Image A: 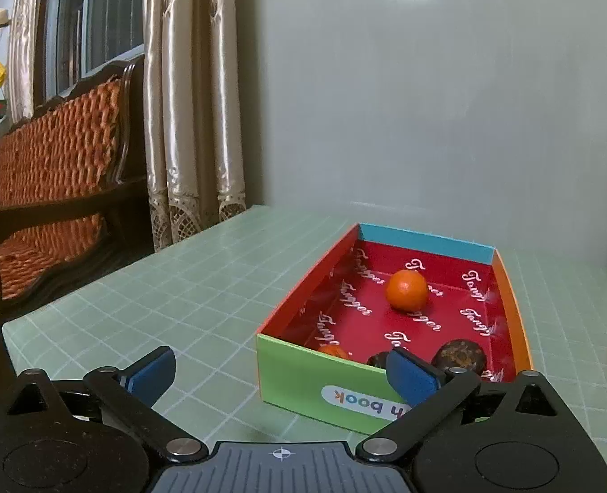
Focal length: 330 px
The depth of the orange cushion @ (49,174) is 86.8 cm.
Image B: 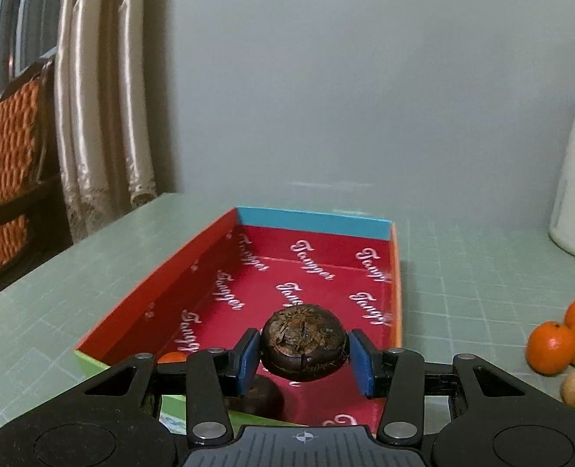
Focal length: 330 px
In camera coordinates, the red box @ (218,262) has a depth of 31.1 cm.
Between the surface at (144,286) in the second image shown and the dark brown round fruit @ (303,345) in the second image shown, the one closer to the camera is the dark brown round fruit @ (303,345) in the second image shown.
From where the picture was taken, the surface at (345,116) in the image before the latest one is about 60.4 cm away.
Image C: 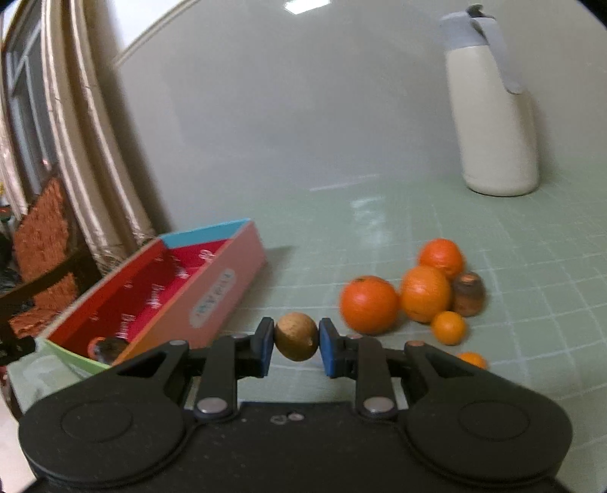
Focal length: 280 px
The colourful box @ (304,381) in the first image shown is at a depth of 17.9 cm.
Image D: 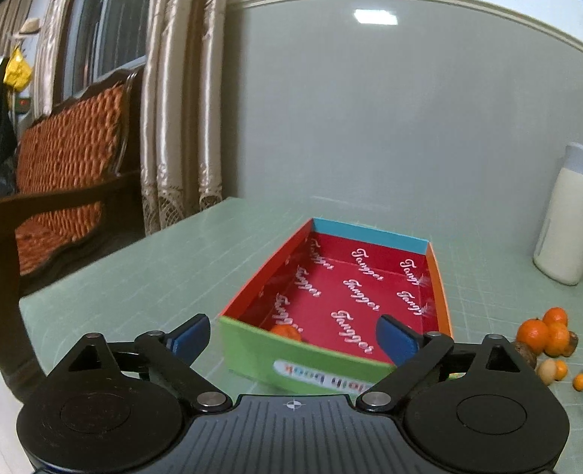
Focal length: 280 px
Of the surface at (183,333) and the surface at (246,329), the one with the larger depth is the surface at (246,329).
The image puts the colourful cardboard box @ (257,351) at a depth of 17.9 cm.
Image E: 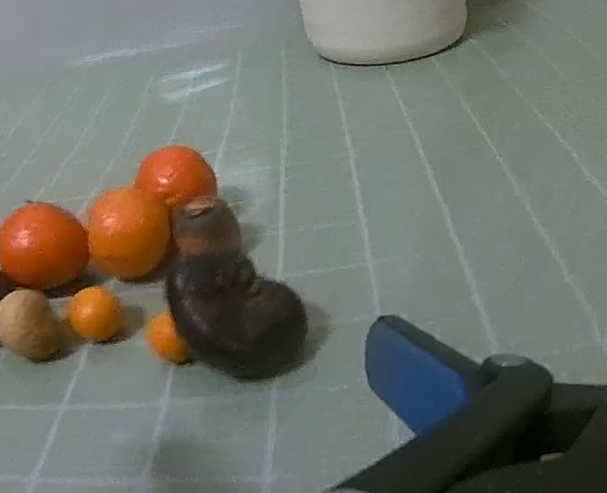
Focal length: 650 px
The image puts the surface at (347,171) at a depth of 32.9 cm.
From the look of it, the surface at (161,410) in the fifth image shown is 20.7 cm from the camera.
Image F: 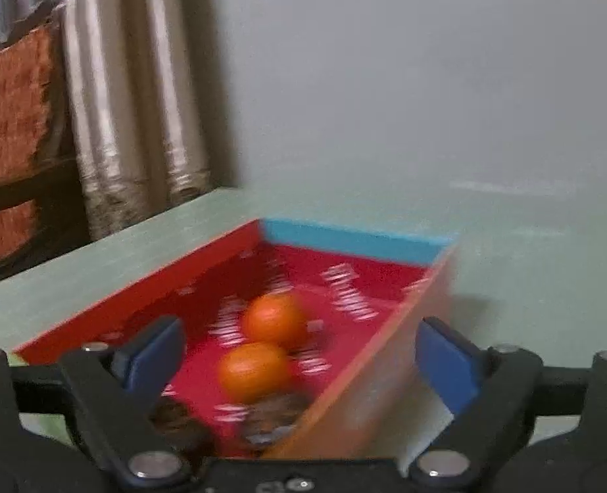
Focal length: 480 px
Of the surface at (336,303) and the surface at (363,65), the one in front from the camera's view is the surface at (336,303).
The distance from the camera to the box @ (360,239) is 35.6 cm.
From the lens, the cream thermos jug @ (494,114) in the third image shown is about 25.1 cm away.
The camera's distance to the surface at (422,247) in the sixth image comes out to 32.6 cm.
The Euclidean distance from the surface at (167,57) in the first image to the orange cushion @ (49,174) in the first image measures 67.2 cm.
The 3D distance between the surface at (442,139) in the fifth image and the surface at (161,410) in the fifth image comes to 20.9 cm.
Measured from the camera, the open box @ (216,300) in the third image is 24.5 cm away.
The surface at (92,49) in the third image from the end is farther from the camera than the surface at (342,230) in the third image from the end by 76.7 cm.
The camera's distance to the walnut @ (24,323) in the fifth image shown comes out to 22.4 cm.
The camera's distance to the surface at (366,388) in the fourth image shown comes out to 15.9 cm.
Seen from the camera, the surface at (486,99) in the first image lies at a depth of 47.2 cm.
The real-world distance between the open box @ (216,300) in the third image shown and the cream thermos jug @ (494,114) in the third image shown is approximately 38.2 cm.
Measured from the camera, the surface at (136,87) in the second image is 55.5 cm away.
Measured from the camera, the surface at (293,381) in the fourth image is 18.0 cm away.
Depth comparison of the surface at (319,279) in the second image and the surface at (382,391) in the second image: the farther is the surface at (319,279) in the second image.
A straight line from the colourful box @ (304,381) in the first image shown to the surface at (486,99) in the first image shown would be 54.2 cm long.
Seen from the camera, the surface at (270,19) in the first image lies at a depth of 59.9 cm.
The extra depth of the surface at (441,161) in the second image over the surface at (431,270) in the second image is 15.6 cm.
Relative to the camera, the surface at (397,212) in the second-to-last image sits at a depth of 29.0 cm.
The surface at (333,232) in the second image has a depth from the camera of 32.3 cm.
